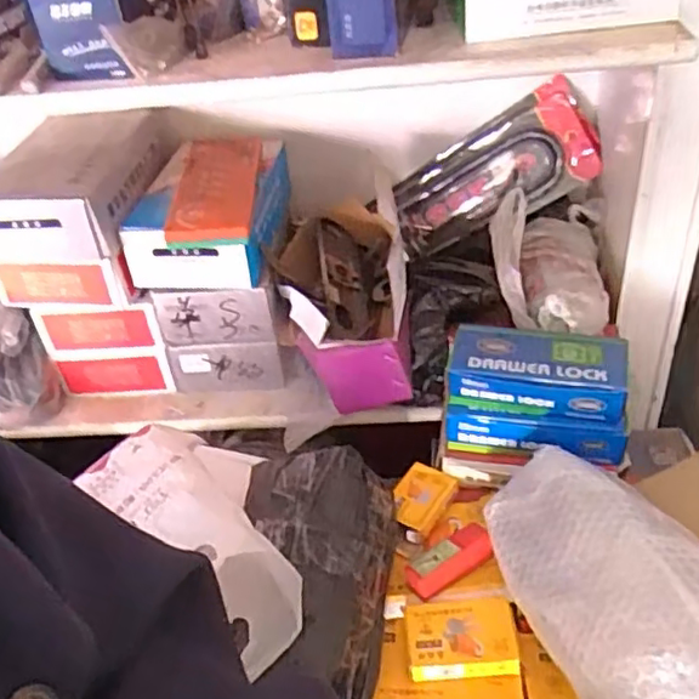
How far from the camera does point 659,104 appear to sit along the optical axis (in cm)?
67.7

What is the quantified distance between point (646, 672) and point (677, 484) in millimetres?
236

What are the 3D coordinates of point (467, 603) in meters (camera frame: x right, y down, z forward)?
(0.110, 0.235, 0.677)

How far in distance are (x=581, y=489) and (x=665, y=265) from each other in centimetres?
30.4

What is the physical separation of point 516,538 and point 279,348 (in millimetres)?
353

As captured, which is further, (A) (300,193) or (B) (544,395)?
(A) (300,193)

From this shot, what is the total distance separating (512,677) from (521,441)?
0.727 ft

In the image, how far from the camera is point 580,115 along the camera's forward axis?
2.963ft

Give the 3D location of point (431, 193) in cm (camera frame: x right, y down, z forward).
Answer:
(10.5, -20.1, 94.2)

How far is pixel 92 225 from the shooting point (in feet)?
2.362

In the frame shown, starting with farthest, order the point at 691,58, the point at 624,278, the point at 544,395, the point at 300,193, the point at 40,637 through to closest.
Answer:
the point at 300,193 > the point at 624,278 > the point at 544,395 > the point at 691,58 > the point at 40,637

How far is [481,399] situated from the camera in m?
0.731

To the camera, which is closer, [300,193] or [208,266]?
[208,266]

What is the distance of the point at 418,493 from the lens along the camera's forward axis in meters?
0.765

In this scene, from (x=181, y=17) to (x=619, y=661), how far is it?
2.096ft

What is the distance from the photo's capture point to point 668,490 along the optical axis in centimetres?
70.7

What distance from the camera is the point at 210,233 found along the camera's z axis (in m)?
0.713

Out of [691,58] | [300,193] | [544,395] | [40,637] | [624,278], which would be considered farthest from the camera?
[300,193]

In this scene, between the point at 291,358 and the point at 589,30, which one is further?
the point at 291,358

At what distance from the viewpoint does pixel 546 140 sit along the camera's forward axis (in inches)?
35.41

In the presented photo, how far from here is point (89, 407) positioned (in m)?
0.914

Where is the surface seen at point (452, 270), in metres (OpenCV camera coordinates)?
(0.121, -0.094, 0.864)

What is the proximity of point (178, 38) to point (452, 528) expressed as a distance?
21.12 inches
